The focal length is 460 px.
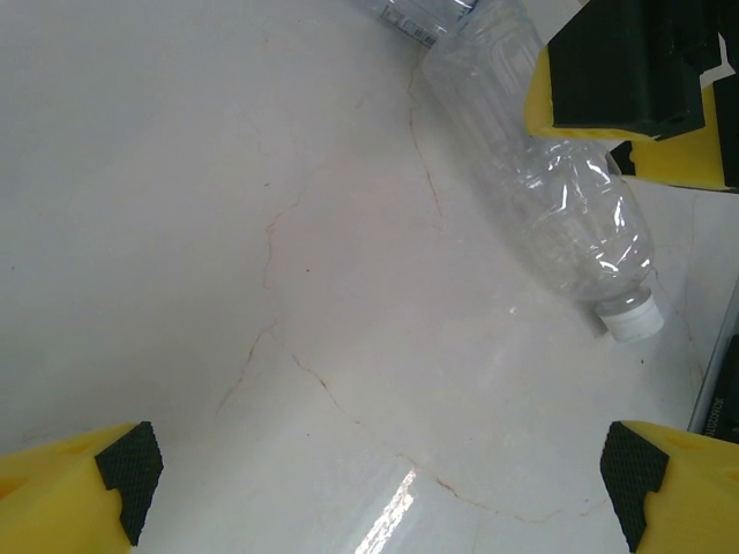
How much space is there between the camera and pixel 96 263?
17.9 centimetres

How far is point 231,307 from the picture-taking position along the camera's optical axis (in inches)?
7.71

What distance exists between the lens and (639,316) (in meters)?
0.26

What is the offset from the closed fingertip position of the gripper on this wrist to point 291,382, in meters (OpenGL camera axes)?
(-0.035, -0.011, -0.103)

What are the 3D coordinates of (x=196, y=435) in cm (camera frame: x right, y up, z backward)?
(-6.7, -6.1, -17.4)

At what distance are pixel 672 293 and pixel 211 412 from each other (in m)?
0.33

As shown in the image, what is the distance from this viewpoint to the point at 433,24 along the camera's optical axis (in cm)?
28.4

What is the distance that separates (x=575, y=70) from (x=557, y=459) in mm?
191

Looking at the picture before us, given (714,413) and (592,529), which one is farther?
(714,413)

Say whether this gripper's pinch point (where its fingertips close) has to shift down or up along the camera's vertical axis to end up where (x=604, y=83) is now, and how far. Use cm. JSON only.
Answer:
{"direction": "up", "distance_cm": 10.6}

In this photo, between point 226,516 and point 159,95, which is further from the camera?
point 159,95

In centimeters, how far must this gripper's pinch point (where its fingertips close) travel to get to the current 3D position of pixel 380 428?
11.8

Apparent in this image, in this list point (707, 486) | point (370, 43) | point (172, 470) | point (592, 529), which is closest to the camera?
point (707, 486)

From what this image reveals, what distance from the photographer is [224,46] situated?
0.785ft

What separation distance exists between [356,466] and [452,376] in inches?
2.64

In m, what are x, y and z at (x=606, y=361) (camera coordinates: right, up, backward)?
(0.148, -0.054, -0.282)

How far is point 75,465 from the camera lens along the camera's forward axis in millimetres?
73

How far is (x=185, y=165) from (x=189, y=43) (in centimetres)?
7.3

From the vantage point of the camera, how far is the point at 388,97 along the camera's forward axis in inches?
10.95

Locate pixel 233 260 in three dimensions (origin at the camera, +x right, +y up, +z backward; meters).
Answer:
(-0.061, 0.007, -0.203)

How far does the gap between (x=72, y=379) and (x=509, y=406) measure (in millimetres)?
200

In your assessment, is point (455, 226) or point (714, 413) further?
point (714, 413)

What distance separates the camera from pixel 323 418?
19.7 cm

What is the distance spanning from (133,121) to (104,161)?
24 mm

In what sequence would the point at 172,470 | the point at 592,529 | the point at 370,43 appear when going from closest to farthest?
the point at 172,470, the point at 592,529, the point at 370,43

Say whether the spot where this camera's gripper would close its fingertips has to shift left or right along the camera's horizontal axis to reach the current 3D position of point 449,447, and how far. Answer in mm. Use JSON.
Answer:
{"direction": "right", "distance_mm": 37}

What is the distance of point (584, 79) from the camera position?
6.76 inches
